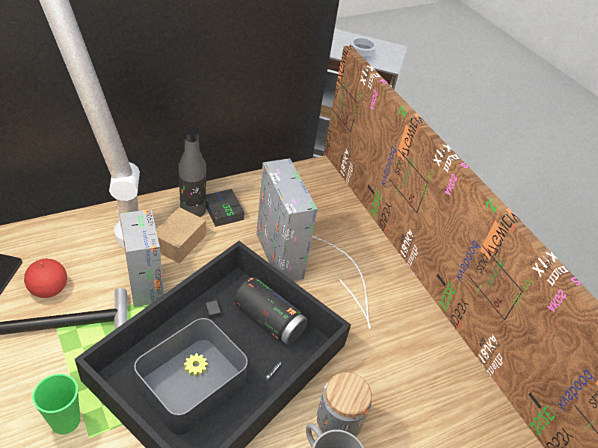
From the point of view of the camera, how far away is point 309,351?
1.15 metres

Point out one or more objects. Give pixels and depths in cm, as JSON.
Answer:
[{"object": "hammer", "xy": [73, 318], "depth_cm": 111.6}, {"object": "cup", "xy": [56, 399], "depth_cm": 98.7}]

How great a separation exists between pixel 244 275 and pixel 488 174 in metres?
1.99

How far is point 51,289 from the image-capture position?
3.719 feet

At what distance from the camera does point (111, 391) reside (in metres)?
0.97

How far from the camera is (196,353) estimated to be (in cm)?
111.4

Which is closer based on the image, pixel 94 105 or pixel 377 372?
pixel 94 105

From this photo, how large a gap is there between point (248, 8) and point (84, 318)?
74.2 centimetres

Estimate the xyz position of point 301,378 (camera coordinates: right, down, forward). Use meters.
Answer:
(0.005, 0.278, 1.050)

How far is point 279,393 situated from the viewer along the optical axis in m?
1.00

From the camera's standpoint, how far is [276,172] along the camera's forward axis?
1187 millimetres

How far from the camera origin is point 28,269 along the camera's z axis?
113.6 centimetres

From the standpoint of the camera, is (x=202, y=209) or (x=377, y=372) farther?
(x=202, y=209)

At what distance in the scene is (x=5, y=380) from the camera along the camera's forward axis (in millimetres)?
1040

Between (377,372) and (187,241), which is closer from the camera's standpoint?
(377,372)

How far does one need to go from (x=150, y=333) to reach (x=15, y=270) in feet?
1.06

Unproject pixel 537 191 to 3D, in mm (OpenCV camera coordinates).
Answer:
(1168, -159, 2861)

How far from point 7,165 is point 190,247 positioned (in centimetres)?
44.8
